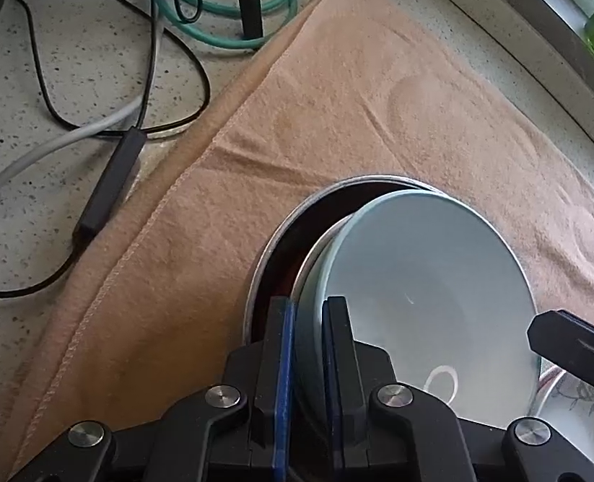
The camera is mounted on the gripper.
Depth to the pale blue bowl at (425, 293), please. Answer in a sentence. The pale blue bowl at (425, 293) appears at a camera distance of 17.2 centimetres.
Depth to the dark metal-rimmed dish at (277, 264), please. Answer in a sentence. The dark metal-rimmed dish at (277, 264) appears at a camera distance of 15.7 centimetres.
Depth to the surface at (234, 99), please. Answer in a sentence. The surface at (234, 99) appears at a camera distance of 24.4 centimetres.
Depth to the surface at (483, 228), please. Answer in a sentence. The surface at (483, 228) appears at a camera distance of 16.8 centimetres.
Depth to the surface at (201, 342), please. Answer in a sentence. The surface at (201, 342) appears at a camera distance of 20.4 centimetres.
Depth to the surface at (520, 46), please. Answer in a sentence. The surface at (520, 46) appears at a camera distance of 47.0 centimetres.
